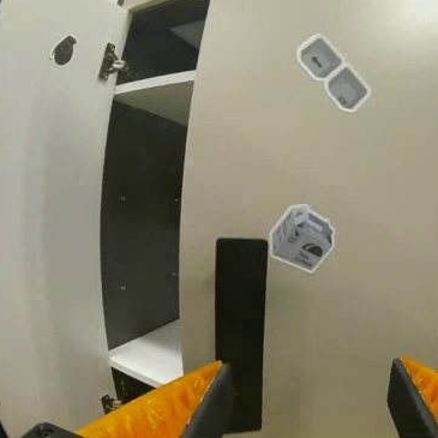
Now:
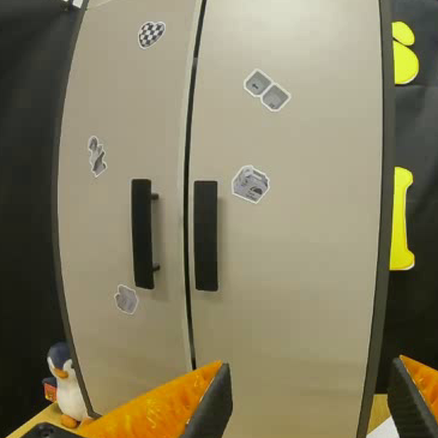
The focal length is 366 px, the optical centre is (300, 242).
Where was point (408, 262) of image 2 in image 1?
out of view
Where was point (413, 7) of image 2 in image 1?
out of view
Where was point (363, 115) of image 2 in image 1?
out of view
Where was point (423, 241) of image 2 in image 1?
out of view
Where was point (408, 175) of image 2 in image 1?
out of view
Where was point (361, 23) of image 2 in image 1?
out of view
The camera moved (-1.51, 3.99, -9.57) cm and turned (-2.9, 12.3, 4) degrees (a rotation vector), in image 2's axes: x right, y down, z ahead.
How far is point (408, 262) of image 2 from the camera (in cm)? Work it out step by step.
Same point in image 1: out of view, so can't triangulate
Estimated depth: about 103.3 cm
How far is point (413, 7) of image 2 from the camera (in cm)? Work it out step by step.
Same point in image 1: out of view, so can't triangulate
Estimated depth: about 90.6 cm
